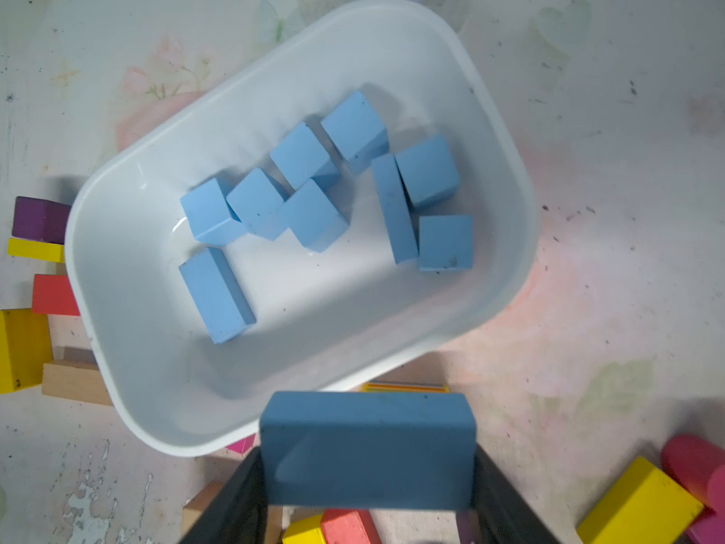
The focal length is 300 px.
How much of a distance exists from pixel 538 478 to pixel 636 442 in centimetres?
6.2

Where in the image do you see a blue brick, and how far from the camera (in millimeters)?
(366,447), 79 millimeters

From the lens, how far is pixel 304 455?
80mm

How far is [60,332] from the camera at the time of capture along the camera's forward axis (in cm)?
25.5

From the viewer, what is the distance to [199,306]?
0.22m

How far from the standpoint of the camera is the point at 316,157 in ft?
0.64

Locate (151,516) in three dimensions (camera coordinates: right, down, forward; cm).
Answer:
(-16.9, 18.1, 23.5)

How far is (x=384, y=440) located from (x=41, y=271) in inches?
13.46

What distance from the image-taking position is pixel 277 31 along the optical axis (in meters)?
0.24

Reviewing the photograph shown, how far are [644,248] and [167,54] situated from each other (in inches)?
14.65

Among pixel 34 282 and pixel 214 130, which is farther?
pixel 34 282

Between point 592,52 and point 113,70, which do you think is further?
point 113,70

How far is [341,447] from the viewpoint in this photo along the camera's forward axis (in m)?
0.08

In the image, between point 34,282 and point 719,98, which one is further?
point 34,282

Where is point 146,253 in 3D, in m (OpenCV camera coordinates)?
(-0.158, -0.013, 0.221)

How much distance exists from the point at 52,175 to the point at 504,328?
0.39 metres

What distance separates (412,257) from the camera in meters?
0.18

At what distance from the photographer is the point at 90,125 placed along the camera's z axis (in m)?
0.26
